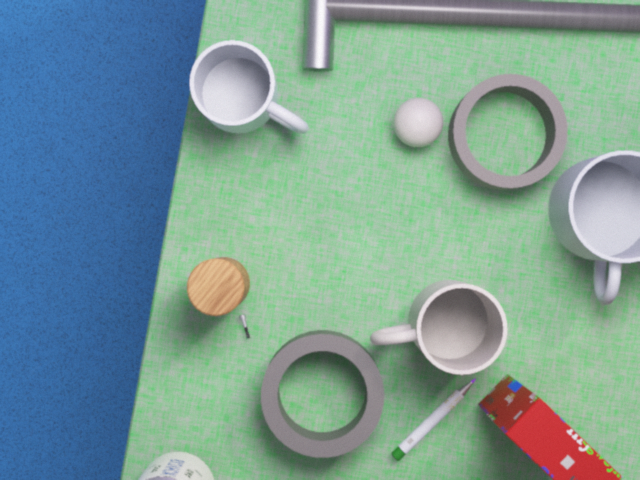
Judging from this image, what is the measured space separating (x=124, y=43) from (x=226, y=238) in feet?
2.626

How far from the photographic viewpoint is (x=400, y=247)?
1.102 m

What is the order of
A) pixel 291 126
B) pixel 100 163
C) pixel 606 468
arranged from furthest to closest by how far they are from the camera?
pixel 100 163 > pixel 291 126 > pixel 606 468

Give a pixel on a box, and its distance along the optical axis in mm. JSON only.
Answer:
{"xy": [543, 434], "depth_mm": 936}

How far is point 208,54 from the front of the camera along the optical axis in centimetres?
102.8

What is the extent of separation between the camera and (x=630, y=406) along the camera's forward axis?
1.103m

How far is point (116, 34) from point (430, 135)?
87.7 centimetres

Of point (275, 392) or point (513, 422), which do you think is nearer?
point (513, 422)

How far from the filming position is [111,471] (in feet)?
5.986

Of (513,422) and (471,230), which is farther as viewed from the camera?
(471,230)

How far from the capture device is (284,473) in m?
1.103

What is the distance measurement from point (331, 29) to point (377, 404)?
0.324 m

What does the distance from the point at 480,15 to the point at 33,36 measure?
935 mm

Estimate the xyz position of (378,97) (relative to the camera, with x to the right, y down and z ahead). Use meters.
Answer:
(0.051, -0.125, 1.102)

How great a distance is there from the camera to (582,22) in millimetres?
1078

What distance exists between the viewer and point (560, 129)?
3.458 ft

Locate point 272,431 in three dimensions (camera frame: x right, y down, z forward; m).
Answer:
(-0.040, 0.161, 1.055)

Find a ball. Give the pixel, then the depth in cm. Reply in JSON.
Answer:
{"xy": [418, 122], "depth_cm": 105.9}

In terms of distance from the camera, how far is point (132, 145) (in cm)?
182.3
